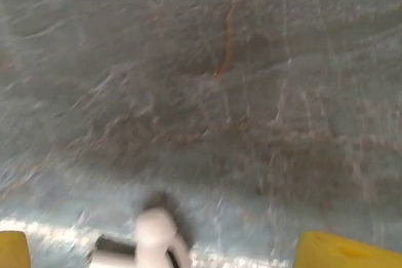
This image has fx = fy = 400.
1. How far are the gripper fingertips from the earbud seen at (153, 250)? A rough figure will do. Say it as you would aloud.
Two centimetres
